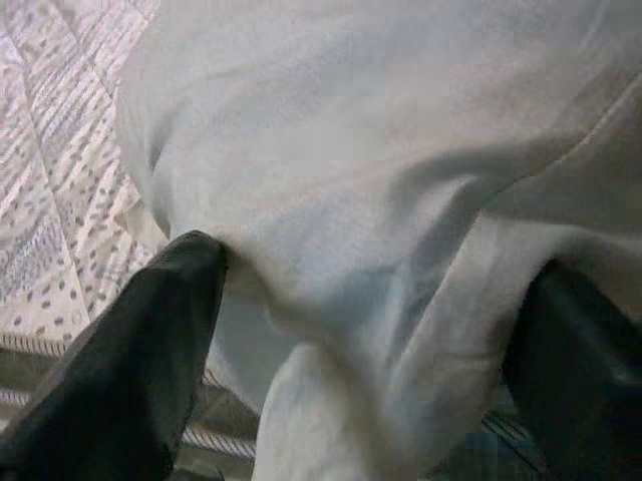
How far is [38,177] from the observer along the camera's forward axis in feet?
1.327

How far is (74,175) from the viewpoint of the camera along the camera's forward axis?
1.269ft

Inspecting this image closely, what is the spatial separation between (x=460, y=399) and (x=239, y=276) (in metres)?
0.056

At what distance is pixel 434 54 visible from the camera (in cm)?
8.4

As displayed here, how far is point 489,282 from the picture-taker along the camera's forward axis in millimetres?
75

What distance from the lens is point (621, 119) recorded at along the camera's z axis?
0.070m

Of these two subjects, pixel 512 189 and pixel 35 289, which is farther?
pixel 35 289

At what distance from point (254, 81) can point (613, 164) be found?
0.294 ft

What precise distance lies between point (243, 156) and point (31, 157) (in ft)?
1.413

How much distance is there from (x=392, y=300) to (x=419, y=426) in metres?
0.027

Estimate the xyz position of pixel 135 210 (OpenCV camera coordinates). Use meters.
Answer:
(-0.151, -0.020, 0.333)

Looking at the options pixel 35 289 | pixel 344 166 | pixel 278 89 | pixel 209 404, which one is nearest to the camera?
pixel 344 166

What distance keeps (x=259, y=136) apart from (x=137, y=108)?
0.290 ft

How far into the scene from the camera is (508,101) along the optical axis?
0.076 meters

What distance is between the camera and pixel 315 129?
0.329 feet

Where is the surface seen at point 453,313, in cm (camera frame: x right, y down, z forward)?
(2.5, 1.5, 7.7)

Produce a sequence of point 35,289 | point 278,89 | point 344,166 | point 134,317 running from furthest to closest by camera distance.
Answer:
point 35,289, point 278,89, point 344,166, point 134,317

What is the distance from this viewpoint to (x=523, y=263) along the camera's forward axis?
7.4 centimetres

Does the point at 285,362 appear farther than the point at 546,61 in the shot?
Yes

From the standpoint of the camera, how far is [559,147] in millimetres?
72

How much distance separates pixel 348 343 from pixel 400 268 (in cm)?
2.0

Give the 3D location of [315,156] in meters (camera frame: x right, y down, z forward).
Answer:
(-0.001, -0.019, 0.096)

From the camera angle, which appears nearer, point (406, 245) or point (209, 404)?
point (406, 245)
